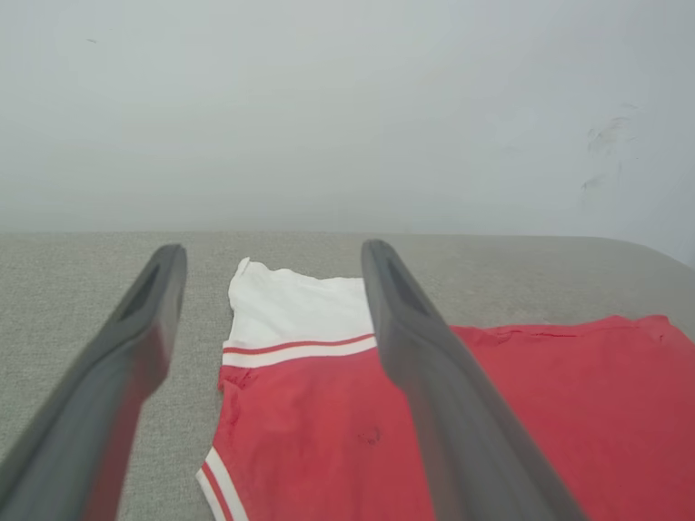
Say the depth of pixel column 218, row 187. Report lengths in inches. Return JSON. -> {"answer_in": 25.2}
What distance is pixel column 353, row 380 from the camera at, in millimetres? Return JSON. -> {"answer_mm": 312}
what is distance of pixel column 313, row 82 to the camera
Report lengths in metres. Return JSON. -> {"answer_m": 0.602}
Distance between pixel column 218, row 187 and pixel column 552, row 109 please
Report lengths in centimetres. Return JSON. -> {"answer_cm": 56.1}
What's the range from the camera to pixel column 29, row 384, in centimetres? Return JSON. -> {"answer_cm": 25.5}
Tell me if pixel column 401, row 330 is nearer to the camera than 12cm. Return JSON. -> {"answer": true}
